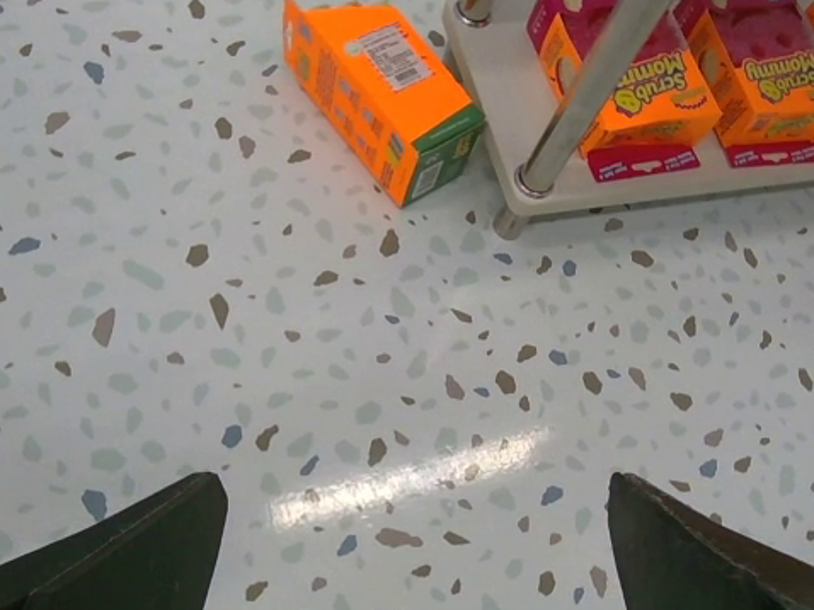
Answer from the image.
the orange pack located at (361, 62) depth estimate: 470 millimeters
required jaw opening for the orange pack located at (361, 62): 93 millimeters
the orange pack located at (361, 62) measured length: 155 millimeters
